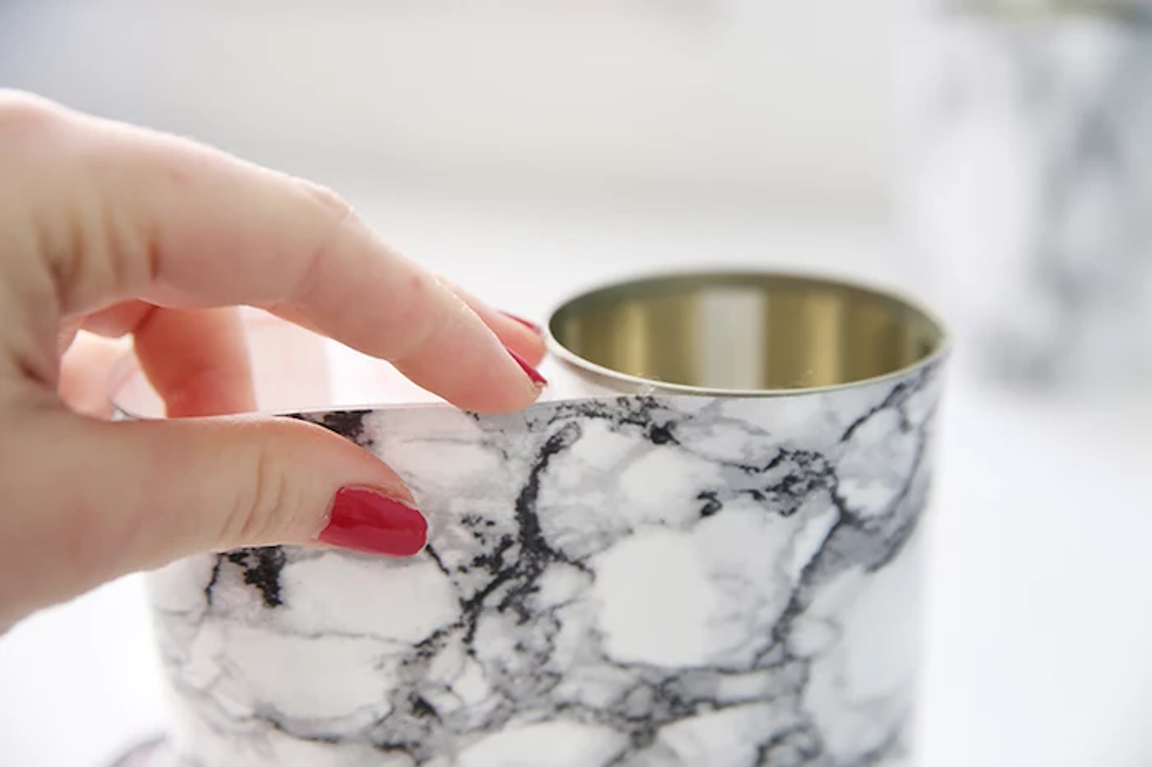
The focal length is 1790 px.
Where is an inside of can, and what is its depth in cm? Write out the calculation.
Position in the image: (743, 333)
Edges: (552, 330), (940, 336)
Span in pixels = sqrt((940 - 552)^2 + (336 - 330)^2) = 388 px
Actual span ≈ 6.7 cm
Distance from the camera = focal length * actual span / span in pixels = 1790 * 6.7 / 388 = 30.9 cm
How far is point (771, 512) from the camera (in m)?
0.256
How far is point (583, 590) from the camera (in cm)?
25.6
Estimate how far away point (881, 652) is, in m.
0.272
